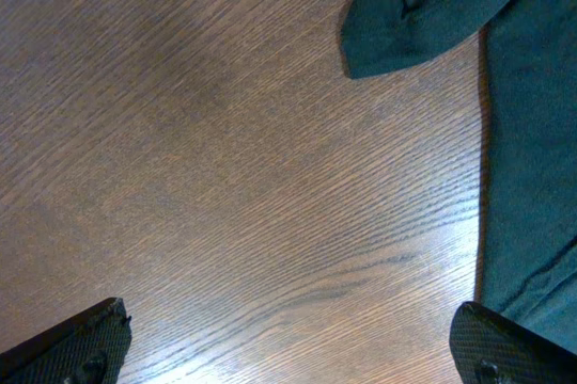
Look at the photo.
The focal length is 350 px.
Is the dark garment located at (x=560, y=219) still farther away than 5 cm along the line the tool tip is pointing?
Yes.
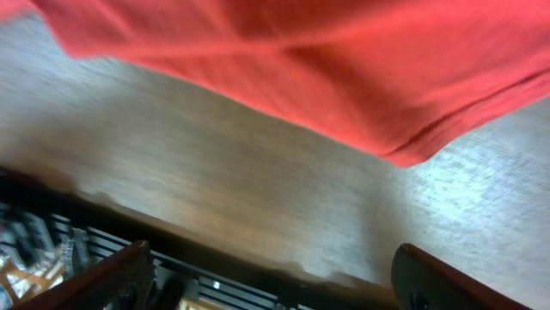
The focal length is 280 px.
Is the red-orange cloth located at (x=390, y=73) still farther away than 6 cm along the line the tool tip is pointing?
Yes.
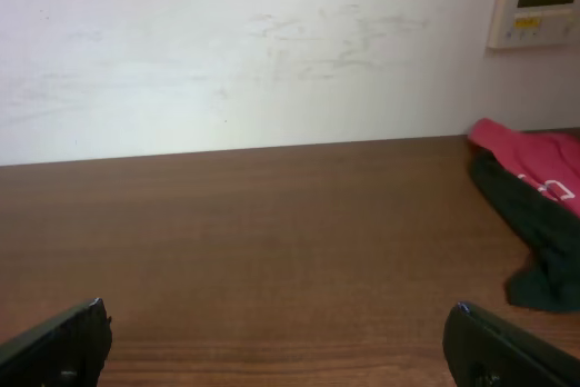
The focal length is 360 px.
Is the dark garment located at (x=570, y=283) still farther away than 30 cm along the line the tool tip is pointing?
No.
